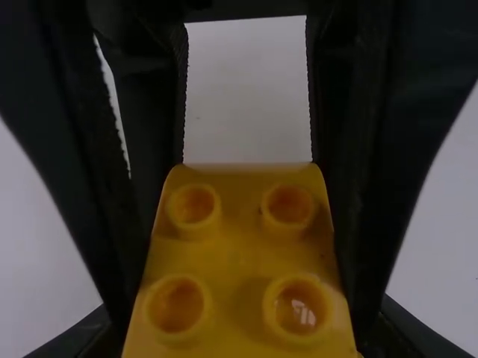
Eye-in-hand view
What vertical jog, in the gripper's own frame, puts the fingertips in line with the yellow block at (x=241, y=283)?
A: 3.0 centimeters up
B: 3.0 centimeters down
A
